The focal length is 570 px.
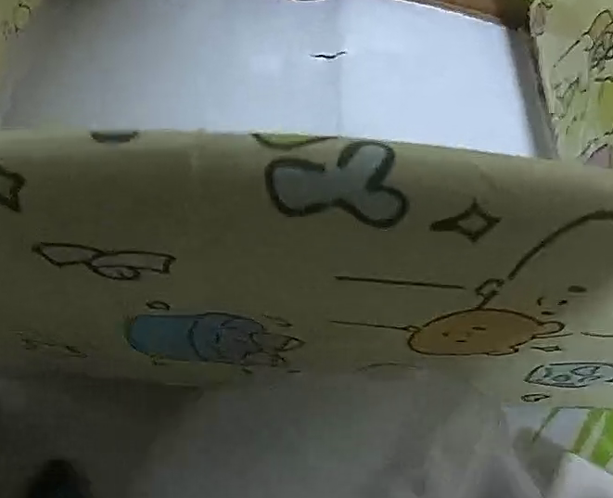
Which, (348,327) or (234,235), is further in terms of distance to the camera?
(348,327)

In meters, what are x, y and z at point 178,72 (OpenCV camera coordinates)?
(-0.040, -0.057, 0.173)

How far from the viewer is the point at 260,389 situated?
12.0 cm

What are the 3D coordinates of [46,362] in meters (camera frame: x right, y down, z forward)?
(-0.056, 0.024, 0.113)

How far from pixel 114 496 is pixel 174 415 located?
0.083 feet

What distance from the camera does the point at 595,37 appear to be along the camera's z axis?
0.136m

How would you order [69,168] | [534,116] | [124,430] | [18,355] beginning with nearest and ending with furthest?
1. [69,168]
2. [18,355]
3. [124,430]
4. [534,116]

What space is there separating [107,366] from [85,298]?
0.043 m

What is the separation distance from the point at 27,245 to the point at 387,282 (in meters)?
0.041

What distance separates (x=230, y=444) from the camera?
119mm

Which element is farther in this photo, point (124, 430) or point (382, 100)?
point (382, 100)

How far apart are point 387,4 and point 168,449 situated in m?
0.164

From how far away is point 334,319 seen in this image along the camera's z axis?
0.076m

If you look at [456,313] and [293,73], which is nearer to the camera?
[456,313]

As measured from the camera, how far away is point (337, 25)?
0.611ft

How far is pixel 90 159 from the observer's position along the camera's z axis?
0.049 metres

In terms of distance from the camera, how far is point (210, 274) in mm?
65

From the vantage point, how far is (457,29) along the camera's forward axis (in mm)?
192

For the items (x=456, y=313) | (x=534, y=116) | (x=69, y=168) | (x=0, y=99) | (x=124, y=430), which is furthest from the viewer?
(x=534, y=116)

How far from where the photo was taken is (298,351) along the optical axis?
3.68 inches

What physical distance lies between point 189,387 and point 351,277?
8.0 centimetres

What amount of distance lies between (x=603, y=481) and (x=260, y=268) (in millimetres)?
103

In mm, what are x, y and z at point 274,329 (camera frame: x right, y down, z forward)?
(-5, 12, 83)
